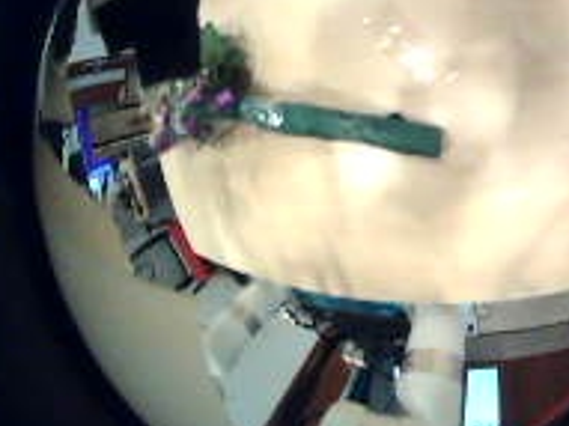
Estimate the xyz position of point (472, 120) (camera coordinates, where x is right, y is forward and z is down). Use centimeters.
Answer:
(18.5, 16.1, -9.1)

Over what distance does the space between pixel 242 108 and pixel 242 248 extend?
1.315 feet

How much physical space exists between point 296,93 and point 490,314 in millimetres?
1575

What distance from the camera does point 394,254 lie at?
320 mm

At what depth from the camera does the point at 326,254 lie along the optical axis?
0.419 m

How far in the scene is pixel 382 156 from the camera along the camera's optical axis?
0.845ft

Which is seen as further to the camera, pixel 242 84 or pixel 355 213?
pixel 242 84

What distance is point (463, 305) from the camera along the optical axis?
0.329 meters

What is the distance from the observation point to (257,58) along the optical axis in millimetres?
339

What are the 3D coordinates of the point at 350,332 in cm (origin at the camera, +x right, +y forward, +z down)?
(13.9, 62.9, 33.9)

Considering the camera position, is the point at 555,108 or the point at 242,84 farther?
the point at 242,84

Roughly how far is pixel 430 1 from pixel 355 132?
0.173 metres

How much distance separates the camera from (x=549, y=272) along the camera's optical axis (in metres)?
0.169

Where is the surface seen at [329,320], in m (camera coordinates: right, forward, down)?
(0.093, 0.661, 0.305)

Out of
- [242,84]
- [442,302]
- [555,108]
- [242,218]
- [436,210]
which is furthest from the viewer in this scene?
[242,218]

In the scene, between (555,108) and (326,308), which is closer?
(555,108)

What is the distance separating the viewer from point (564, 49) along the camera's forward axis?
0.163ft

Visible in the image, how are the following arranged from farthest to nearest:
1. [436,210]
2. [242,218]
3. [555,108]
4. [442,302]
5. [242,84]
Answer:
[242,218], [242,84], [442,302], [436,210], [555,108]

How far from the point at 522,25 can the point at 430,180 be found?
216 mm

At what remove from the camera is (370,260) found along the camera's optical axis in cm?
35.7

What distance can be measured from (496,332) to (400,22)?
1857mm

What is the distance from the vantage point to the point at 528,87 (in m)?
0.100

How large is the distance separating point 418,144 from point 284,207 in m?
0.276
